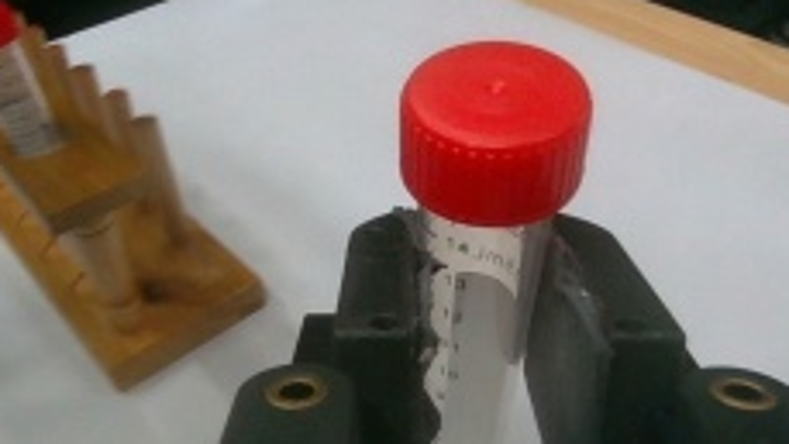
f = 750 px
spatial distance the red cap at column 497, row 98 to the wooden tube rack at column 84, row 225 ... 19.5cm.
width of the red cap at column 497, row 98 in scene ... 1.7cm.
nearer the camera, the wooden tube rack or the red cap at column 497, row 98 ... The red cap.
